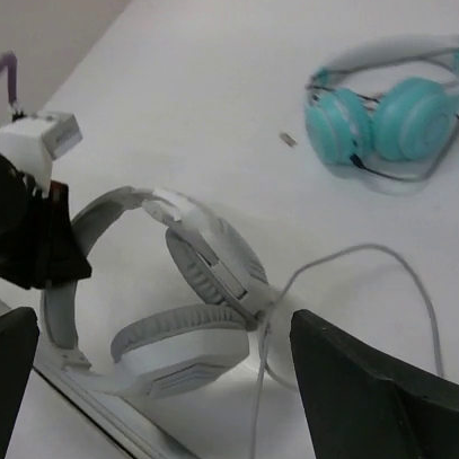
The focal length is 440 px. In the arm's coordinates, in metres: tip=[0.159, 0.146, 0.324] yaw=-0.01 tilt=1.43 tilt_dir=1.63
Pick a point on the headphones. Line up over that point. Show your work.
Headphones: at (186, 352)
Going straight down, the gripper lands at: (323, 446)
Gap right in the picture ~ -0.067 m
Gap up in the picture ~ 0.050 m
Picture right, in the arm's axes = (cos(yaw), sin(yaw)) = (cos(-0.01), sin(-0.01)) = (1.000, -0.010)
Picture up, in the arm's axes = (-sin(yaw), cos(yaw)) = (0.010, 1.000)
Move = gap right * picture right + gap up * picture up = -0.067 * (1.000, -0.010) + 0.050 * (0.010, 1.000) = (-0.067, 0.051) m
New position = tip + move = (0.159, 0.146) + (-0.067, 0.051) = (0.092, 0.197) m
Distance to move = sqrt((-0.067)**2 + 0.051**2) = 0.084 m
Lined up before the move (within 0.02 m)? 0.084 >= 0.02, so no
